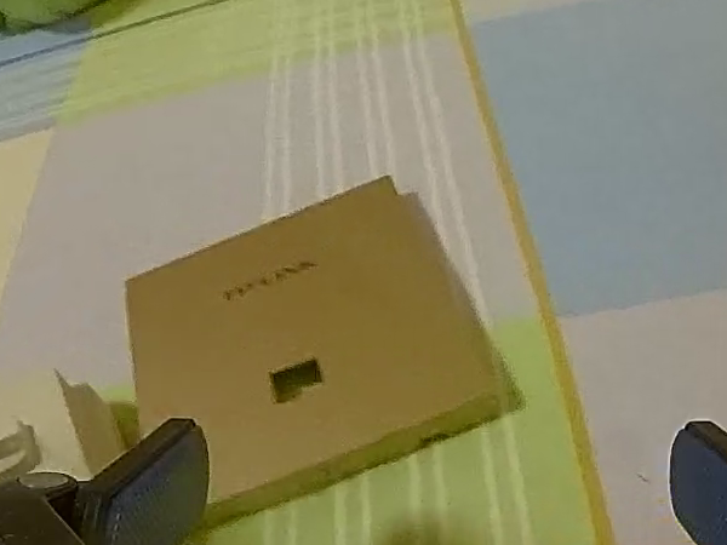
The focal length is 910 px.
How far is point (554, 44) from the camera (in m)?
0.312
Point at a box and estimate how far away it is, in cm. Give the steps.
Pixel: (324, 344)
Edges: (140, 418), (459, 287)
Apparent size = √((459 − 140)² + (418 − 287)²) = 345 px
Physical size ≈ 8.7 cm
Depth = focal length × physical size / apparent size = 910 × 8.7 / 345 = 22.9 cm
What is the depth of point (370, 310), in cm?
22.4
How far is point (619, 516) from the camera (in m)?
0.180
